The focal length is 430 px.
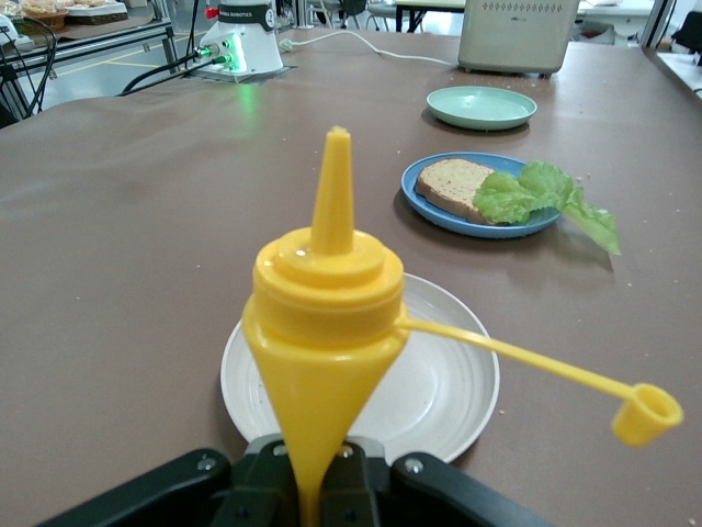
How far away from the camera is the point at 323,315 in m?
0.093

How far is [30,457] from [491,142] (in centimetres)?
69.2

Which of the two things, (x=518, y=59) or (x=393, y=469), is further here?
(x=518, y=59)

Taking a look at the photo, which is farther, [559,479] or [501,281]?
[501,281]

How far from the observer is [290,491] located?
0.344 feet

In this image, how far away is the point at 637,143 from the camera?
0.700m

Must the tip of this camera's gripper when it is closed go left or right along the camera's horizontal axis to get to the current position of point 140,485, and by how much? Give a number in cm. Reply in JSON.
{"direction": "left", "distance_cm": 4.1}

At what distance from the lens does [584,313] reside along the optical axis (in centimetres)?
38.2

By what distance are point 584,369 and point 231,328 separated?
0.290 meters

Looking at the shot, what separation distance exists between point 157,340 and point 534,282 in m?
0.352

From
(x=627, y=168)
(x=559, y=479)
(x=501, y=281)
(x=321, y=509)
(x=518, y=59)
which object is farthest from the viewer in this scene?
(x=518, y=59)

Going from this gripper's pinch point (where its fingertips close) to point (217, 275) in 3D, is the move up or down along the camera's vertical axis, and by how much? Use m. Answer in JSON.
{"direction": "up", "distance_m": 0.050}

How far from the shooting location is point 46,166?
0.622m

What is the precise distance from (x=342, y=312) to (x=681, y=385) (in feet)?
1.144

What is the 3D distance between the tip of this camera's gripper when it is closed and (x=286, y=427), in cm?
6.3

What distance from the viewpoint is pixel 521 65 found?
1.021m

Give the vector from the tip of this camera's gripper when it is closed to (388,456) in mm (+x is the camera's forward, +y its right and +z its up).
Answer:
(103, 33, -61)

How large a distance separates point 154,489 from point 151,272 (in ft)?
1.191

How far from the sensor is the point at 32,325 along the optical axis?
14.49 inches

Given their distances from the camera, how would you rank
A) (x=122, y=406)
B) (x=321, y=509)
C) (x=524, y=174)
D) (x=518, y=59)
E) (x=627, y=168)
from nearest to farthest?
(x=321, y=509) < (x=122, y=406) < (x=524, y=174) < (x=627, y=168) < (x=518, y=59)

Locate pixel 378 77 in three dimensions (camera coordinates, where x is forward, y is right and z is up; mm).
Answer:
(1010, 60, 449)

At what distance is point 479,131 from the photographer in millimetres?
738

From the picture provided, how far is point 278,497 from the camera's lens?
9.5cm

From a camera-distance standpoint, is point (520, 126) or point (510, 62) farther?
point (510, 62)

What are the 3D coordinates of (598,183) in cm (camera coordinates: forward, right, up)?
(58.5, 34.0, 11.3)

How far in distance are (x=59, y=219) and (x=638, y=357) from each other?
2.040ft

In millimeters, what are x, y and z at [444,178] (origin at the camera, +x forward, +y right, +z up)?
(543, 116, 111)
